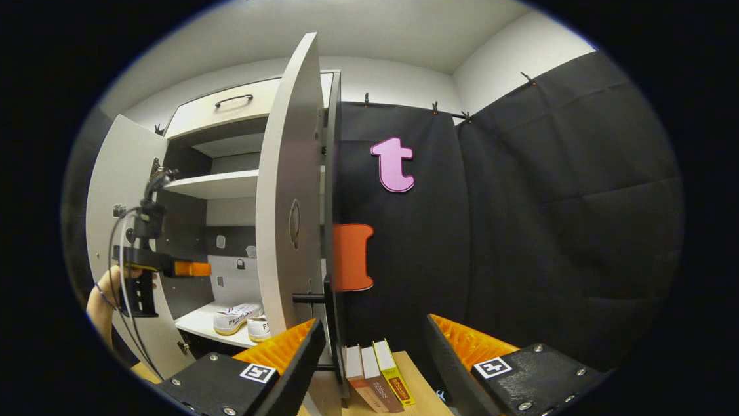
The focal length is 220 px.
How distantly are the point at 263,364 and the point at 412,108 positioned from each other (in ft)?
3.96

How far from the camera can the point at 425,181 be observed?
905mm

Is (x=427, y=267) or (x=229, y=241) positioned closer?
(x=229, y=241)

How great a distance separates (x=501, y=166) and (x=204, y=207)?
125.9 cm

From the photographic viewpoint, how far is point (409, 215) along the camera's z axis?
2.828 feet

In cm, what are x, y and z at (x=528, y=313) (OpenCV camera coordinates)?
(62.7, 45.3, 54.0)

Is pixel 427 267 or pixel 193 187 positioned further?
pixel 427 267

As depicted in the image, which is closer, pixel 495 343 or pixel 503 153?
pixel 495 343

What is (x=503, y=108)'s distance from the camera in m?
0.78

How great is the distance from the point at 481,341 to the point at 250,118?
23.01 inches

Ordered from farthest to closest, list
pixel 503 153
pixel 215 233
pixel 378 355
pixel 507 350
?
pixel 503 153 > pixel 215 233 > pixel 378 355 > pixel 507 350

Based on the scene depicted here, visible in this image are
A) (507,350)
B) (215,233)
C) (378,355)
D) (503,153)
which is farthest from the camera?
(503,153)

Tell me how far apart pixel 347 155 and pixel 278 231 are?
2.594 ft

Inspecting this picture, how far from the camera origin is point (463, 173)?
0.94 metres

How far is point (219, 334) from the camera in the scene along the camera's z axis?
0.34m

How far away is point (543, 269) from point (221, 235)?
1.20 meters

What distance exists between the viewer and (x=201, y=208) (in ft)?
1.95

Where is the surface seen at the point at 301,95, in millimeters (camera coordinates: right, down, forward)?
(-70, -135, 182)

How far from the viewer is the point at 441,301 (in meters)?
0.79

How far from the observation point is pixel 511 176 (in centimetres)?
75.3

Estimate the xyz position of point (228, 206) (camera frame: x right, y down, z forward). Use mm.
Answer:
(-512, -17, 638)

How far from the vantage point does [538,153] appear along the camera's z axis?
618 millimetres

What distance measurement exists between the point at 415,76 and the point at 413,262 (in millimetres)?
2032
